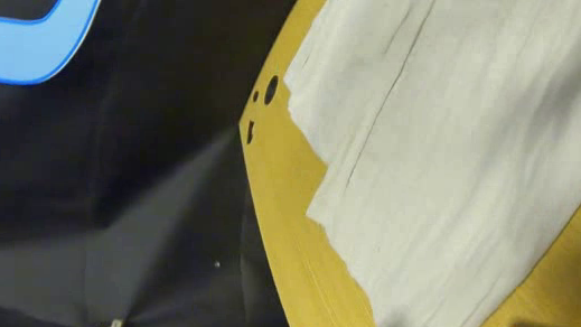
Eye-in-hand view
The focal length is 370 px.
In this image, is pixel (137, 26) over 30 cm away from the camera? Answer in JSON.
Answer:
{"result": true}
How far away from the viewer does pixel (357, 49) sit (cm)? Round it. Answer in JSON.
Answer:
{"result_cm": 34}
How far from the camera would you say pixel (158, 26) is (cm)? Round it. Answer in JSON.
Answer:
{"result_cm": 55}
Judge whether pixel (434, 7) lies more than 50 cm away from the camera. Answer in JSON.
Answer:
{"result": false}
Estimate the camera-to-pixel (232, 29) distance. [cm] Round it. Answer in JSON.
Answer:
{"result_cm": 62}
